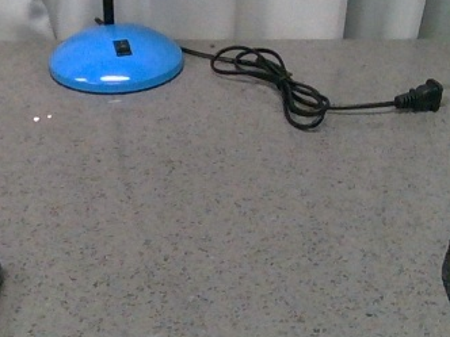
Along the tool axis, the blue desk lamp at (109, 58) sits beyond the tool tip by 42 centimeters.
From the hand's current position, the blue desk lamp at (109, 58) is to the left.
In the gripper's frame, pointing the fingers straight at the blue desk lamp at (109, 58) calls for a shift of 7 centimeters left and 14 centimeters down.
